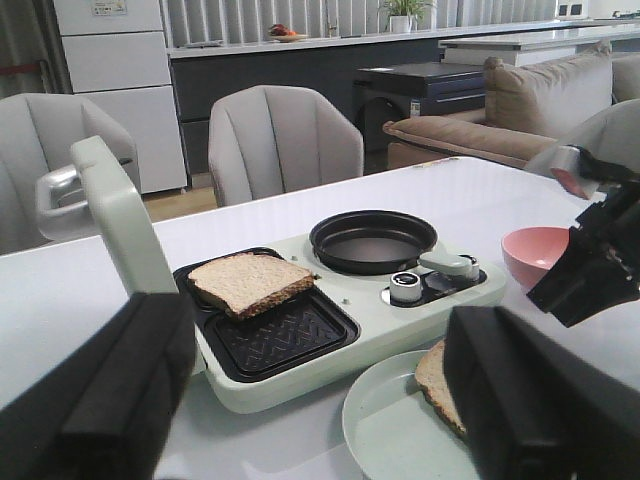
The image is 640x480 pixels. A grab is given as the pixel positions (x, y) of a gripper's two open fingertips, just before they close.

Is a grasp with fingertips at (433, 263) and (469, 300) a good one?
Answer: Yes

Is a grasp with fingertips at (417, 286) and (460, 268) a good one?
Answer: Yes

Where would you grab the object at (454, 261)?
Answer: [[414, 270], [479, 288]]

